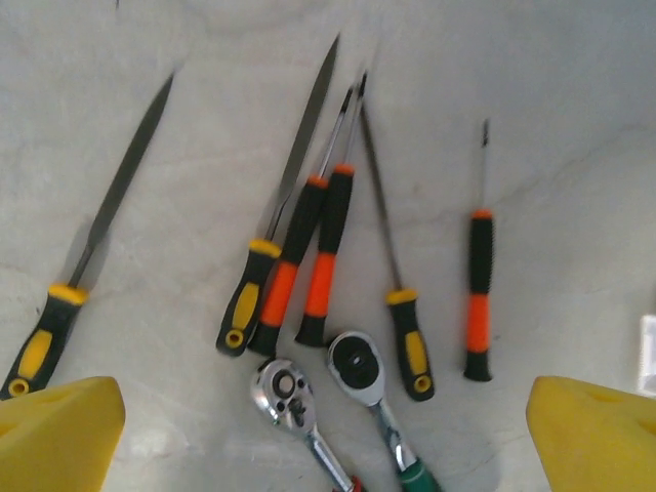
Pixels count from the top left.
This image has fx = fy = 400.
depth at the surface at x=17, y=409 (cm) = 7.4
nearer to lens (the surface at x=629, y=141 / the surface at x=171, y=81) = surface at x=171, y=81
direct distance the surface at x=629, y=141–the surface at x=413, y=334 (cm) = 17.8
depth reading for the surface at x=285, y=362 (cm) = 20.4
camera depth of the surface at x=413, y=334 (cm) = 21.3
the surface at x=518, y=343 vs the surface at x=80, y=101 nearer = surface at x=80, y=101
